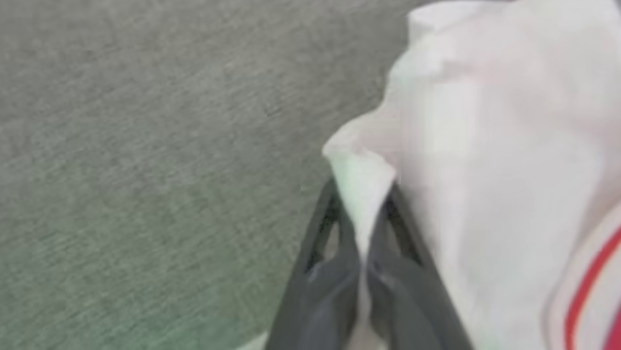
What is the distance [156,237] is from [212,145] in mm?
26

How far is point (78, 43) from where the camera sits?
0.469 feet

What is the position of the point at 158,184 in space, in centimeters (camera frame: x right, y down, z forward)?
(-3.9, 0.2, 13.7)

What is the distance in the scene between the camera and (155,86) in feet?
0.47

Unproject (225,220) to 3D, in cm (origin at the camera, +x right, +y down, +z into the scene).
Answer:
(-2.1, 1.1, 13.6)

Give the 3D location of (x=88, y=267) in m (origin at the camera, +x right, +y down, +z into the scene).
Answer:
(-0.053, 0.022, 0.132)

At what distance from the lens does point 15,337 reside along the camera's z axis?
129 mm

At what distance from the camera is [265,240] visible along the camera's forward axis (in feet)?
0.44

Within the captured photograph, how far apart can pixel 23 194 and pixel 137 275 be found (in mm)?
35

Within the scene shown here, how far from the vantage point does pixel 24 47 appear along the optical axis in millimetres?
142

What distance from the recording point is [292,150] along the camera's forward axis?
14.0 cm

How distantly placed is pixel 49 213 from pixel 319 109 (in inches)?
2.82

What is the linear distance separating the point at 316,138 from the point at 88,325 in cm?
7.0

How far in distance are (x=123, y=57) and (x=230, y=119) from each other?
0.03m

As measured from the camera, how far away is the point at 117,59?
143 mm

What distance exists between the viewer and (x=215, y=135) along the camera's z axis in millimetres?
140

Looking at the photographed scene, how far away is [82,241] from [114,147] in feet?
0.08

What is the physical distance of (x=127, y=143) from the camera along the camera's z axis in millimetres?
139
